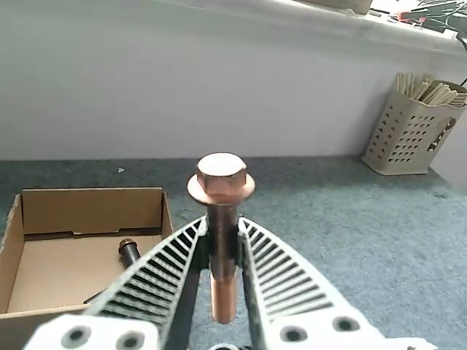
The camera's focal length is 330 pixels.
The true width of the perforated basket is 14.0 centimeters.
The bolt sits 11.5 centimeters from the camera.
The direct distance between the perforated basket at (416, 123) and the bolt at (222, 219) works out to 61.3 centimeters.
